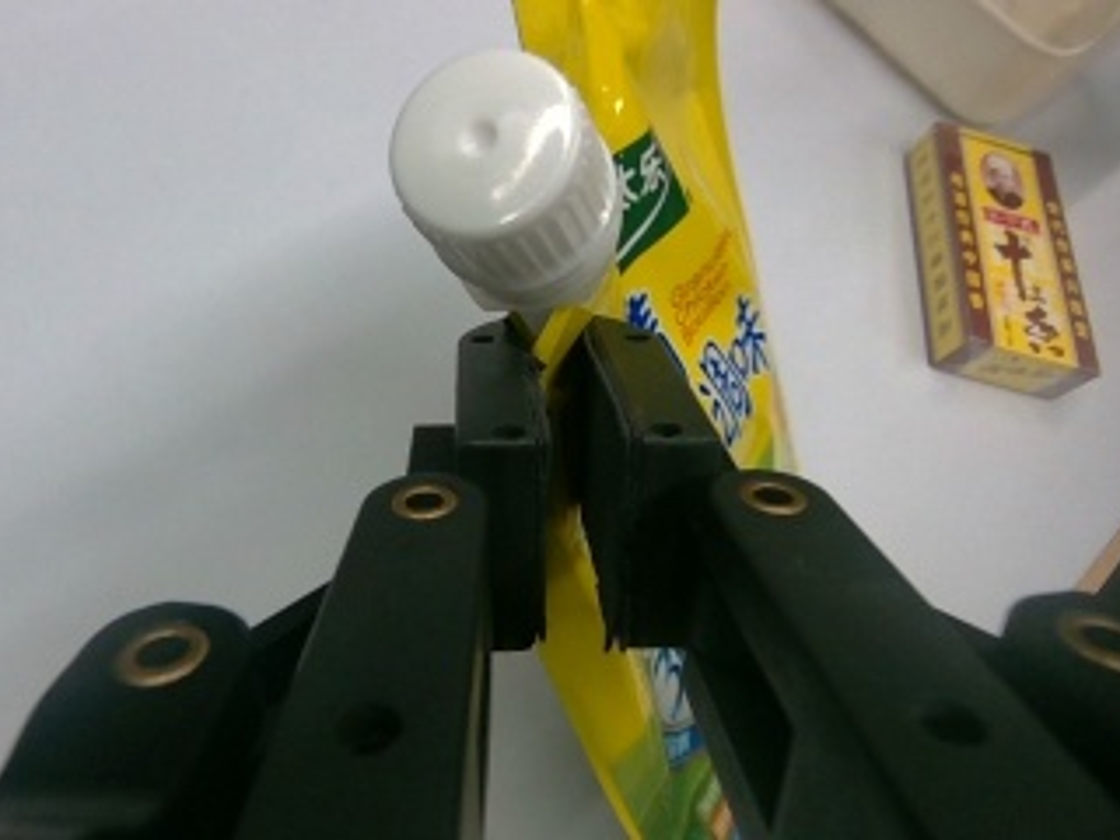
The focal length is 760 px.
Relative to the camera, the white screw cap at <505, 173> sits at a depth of 0.090 metres.
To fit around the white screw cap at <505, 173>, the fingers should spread 0.024 metres.
